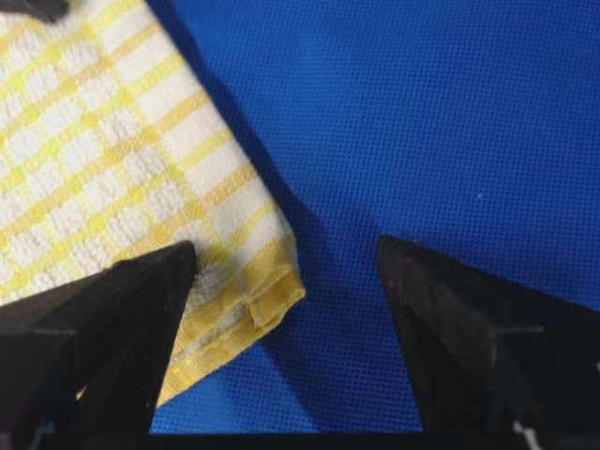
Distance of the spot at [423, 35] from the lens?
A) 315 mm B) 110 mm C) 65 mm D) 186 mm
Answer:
D
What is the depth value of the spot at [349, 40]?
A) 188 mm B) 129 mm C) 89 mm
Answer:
A
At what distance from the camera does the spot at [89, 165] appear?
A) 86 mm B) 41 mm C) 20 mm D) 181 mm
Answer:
D
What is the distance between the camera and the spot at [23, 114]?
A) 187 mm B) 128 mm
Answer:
A
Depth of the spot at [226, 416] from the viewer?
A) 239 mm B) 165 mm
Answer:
B
